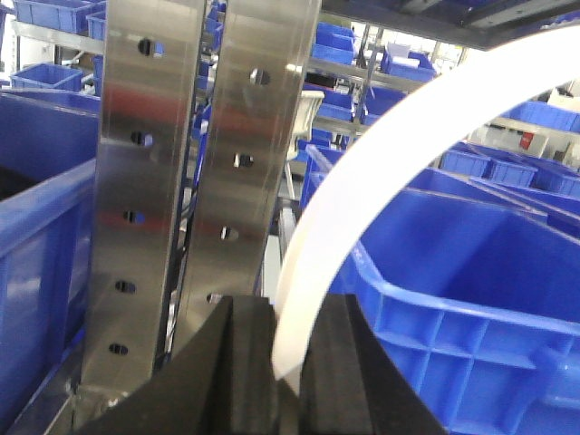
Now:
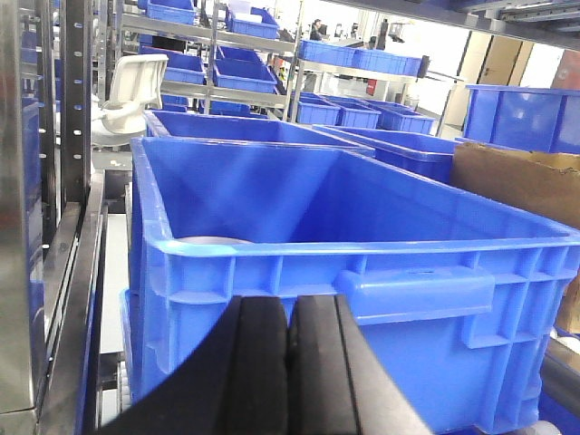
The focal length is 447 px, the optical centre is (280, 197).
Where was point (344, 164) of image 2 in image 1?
[514, 227]
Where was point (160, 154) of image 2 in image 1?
hidden
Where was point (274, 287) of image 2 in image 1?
[473, 347]
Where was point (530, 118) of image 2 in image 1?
out of view
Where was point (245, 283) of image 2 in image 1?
[444, 336]
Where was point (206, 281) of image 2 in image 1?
[411, 327]
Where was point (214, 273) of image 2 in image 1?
[418, 321]
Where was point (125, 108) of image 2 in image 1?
hidden
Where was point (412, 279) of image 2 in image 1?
out of view
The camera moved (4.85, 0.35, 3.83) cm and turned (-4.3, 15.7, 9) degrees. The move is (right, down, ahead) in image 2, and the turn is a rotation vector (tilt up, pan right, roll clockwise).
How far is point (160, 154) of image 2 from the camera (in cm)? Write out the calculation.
Same point in image 1: hidden, so can't triangulate
Depth ≈ 61.3 cm
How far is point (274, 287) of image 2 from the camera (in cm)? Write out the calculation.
Same point in image 1: (473, 347)
Lens distortion: small
Corrected for the turn = (473, 347) rotated by (4.3, -15.7, -9) degrees = (354, 281)
Disparity in x = 354 - 274 = 80 px
Pixels from centre = 354 - 280 = 74 px
Depth = (focal length × move right - pixels from centre × move ahead) / disparity = (447 × 4.85 - 74 × 3.83) / 80 = (2167.95 - 283.42) / 80 = 1884.53 / 80 = 23.6 cm
